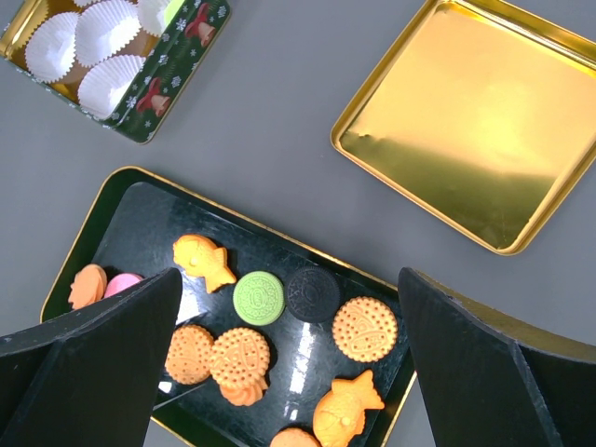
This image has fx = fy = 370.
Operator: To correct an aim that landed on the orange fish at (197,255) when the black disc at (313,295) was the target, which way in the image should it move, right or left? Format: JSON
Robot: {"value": "right"}
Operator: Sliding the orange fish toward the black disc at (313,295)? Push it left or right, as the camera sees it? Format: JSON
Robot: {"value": "right"}
